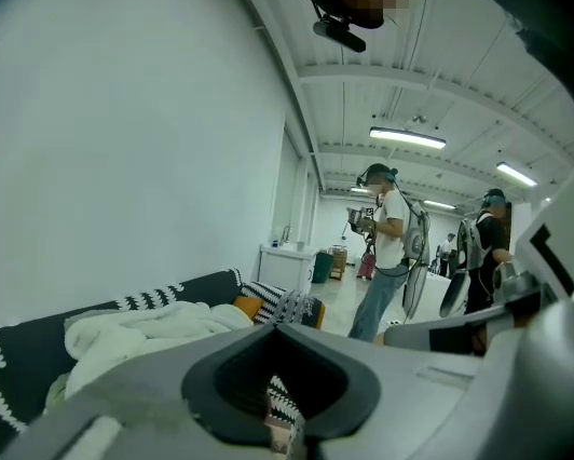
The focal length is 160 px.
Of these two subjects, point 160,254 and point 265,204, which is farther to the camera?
point 265,204

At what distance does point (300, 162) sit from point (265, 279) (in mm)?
2745

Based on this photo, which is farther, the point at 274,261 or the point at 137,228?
the point at 274,261

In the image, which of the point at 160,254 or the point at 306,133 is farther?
the point at 306,133

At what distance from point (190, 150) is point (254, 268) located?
3.649 ft

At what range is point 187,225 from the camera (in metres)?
0.723

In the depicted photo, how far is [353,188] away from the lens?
481.0 cm

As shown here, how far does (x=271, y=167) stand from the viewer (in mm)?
1638

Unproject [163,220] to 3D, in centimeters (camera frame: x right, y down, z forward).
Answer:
(-52.9, -5.0, 59.3)

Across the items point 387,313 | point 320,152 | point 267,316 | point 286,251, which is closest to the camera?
point 267,316

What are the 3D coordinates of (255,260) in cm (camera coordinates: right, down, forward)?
(-29.6, 28.8, 148.2)

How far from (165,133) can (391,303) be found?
3.391m

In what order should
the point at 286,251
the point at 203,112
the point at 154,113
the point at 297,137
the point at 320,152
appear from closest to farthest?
the point at 154,113
the point at 203,112
the point at 286,251
the point at 297,137
the point at 320,152

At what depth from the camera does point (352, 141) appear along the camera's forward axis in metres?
3.030

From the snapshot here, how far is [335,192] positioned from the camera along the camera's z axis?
5.044 meters

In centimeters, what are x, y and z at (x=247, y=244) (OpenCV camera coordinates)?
(-32.6, 12.0, 132.2)

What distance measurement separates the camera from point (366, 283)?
142.88 inches

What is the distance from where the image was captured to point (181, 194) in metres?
0.679

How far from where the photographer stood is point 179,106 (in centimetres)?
57.7

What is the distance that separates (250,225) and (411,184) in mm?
4916

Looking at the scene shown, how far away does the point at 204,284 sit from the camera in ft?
2.609

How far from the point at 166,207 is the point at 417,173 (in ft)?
16.123

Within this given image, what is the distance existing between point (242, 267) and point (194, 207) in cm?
67.0
